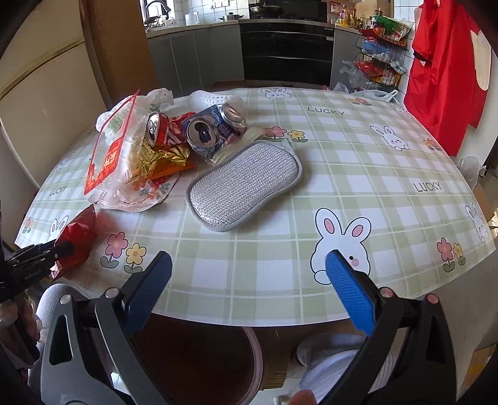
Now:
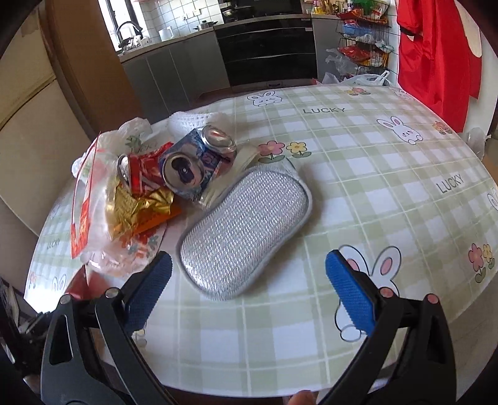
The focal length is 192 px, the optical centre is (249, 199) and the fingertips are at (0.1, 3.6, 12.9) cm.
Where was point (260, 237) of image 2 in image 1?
[257, 188]
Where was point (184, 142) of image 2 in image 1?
[204, 113]
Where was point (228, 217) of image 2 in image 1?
[234, 171]
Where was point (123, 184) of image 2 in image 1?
[147, 138]
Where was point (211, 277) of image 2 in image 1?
[213, 212]
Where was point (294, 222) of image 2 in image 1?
[285, 182]
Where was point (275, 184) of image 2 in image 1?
[275, 154]
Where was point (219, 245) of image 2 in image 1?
[223, 190]
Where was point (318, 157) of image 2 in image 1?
[313, 144]
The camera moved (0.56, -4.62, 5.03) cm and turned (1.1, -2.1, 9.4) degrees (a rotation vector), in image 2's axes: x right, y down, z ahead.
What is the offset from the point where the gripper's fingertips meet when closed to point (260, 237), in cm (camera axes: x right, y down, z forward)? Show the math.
Match in image 1: (257, 188)
Lens distortion: small
With the camera's turn undone = (257, 188) rotated by (-1.1, 2.1, -9.4) degrees = (262, 190)
Shift in y = 190 − 237 = -47 px
Pixels from centre = 190 − 199 = -9 px
Depth = (focal length × move down − pixels from centre × move ahead) / shift = (192 × (-4.62) − (-9) × 5.03) / (-47) = (-887.04 − (-45.27)) / (-47) = -841.77 / (-47) = 17.9 cm
Right of the camera = (x − centre x) × depth / focal length = (260 − 249) × 17.9 / 192 = 1.0 cm
Down from the camera = (y − centre y) × depth / focal length = (237 − 199) × 17.9 / 192 = 3.5 cm
Offset = (right, down, depth) − fingertips = (1.0, 3.5, 17.9) − (0.1, 3.6, 12.9) = (0.9, -0.1, 5.0) cm
Is that point where the fingertips would close? no
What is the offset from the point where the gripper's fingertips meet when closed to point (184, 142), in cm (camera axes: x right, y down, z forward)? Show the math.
Match in image 1: (204, 113)
Lens distortion: too large to triangulate
Estimated depth ≈ 25.0 cm
Right of the camera ≈ -9.2 cm
Down from the camera ≈ -8.0 cm
Offset = (right, down, depth) − fingertips = (-9.2, -8.0, 25.0) − (0.1, 3.6, 12.9) = (-9.3, -11.6, 12.1) cm
Is that point where the fingertips would close? no
